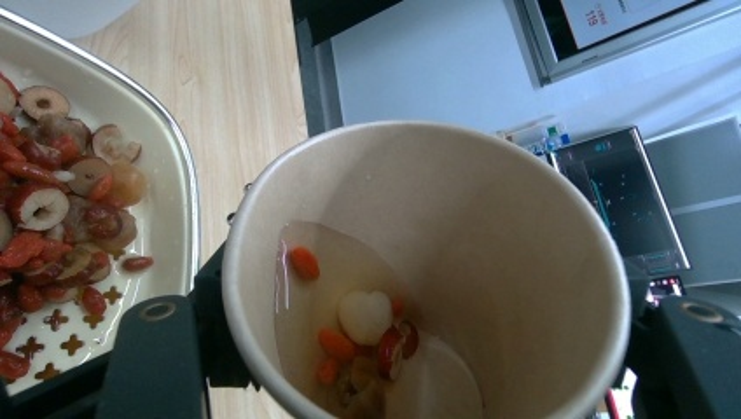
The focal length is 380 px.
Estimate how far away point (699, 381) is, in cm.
5.0
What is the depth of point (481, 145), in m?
0.095
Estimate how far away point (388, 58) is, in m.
1.690
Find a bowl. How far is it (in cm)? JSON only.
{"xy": [423, 192], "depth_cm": 11.0}
